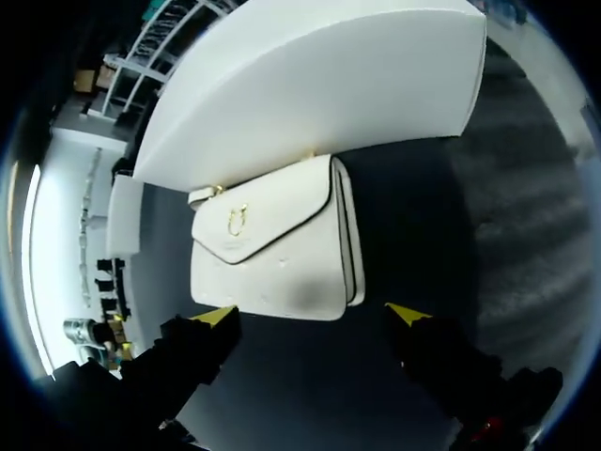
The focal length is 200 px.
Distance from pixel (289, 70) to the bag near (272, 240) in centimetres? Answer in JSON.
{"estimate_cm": 12.5}
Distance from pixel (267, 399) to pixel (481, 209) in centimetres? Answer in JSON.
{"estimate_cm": 37.3}
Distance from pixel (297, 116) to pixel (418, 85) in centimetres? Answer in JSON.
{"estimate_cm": 10.2}
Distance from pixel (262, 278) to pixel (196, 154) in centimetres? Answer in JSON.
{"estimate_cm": 15.2}
